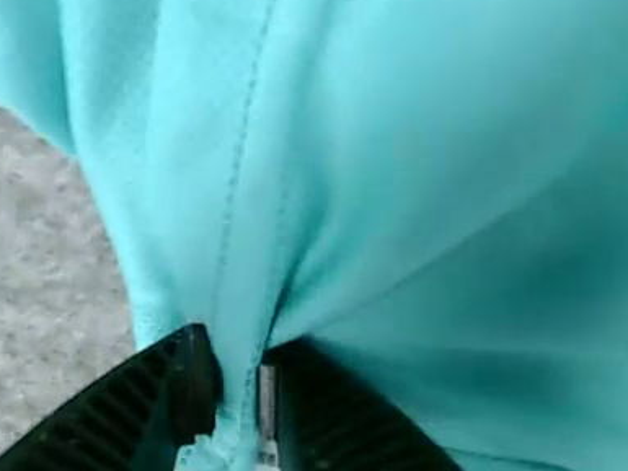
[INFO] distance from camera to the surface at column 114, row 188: 4 inches
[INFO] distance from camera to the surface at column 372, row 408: 4 inches
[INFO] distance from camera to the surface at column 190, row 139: 4 inches
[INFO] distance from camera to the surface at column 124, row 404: 4 inches
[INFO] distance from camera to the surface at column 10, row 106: 4 inches
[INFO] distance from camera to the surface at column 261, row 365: 5 inches
